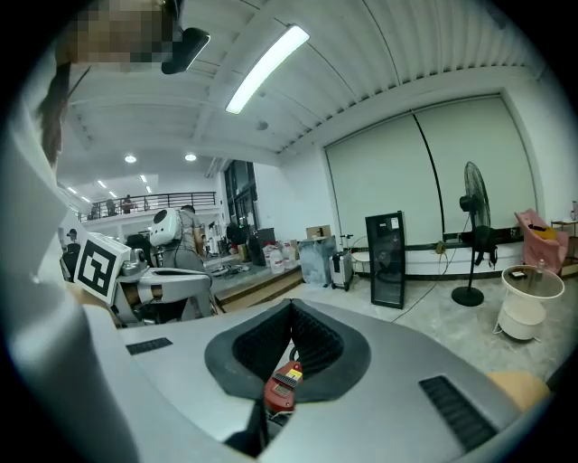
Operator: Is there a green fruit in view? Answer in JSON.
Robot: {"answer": false}
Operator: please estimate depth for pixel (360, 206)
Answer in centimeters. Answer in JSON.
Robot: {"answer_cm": 230}
